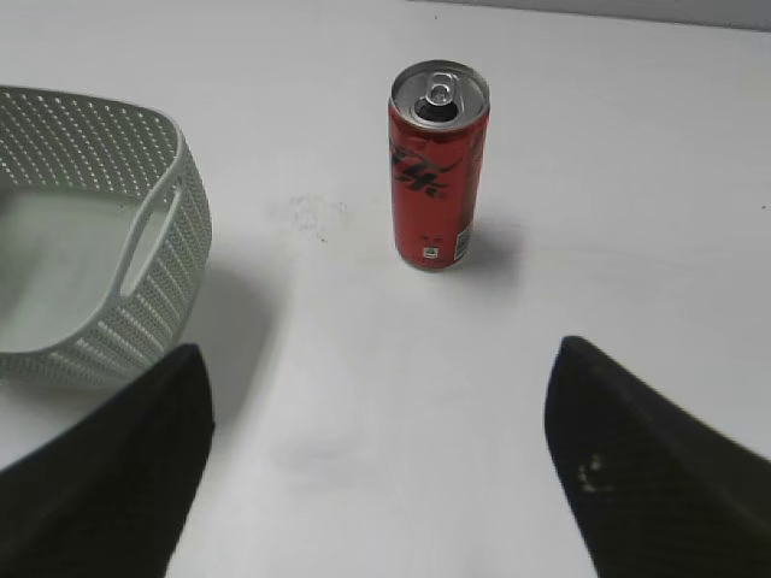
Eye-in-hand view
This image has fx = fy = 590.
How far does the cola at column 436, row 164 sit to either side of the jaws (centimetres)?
3.2 centimetres right

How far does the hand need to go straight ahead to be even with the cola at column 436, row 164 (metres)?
0.201 metres

